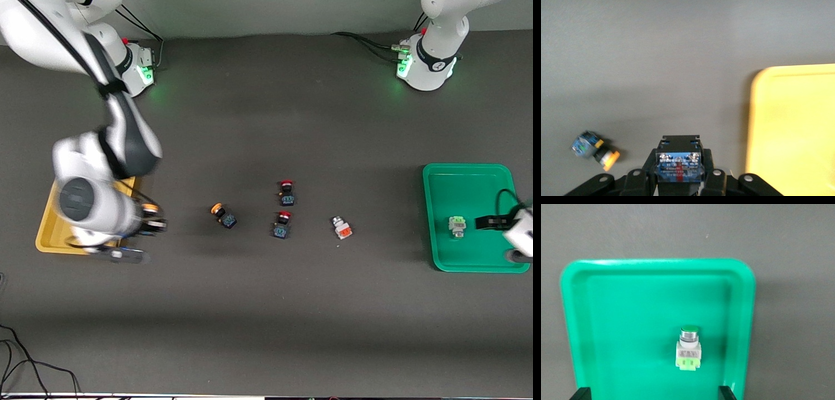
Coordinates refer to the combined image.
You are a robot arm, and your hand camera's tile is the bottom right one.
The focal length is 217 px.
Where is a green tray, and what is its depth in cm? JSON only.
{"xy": [628, 322], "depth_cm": 33.8}
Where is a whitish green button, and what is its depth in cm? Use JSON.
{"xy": [689, 350], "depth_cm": 31.6}
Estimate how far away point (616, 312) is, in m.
0.334
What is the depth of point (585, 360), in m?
0.344
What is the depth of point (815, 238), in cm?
28.4
